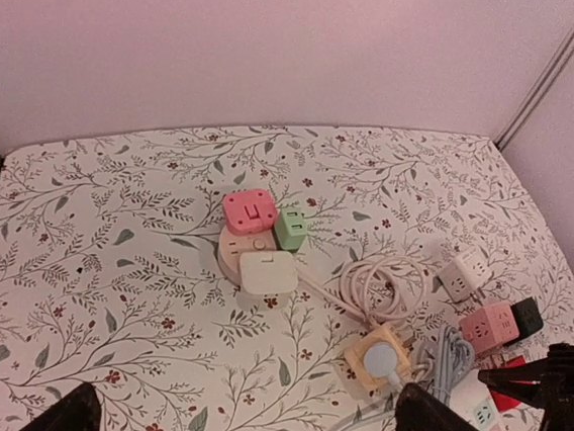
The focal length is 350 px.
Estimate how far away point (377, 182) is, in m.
0.565
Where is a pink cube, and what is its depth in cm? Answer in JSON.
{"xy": [489, 327], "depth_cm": 37.6}
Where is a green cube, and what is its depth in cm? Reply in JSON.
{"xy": [289, 229], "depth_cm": 39.4}
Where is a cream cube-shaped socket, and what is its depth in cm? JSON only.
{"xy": [267, 272], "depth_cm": 39.2}
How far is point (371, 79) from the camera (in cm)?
55.6
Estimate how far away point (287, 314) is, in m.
0.415
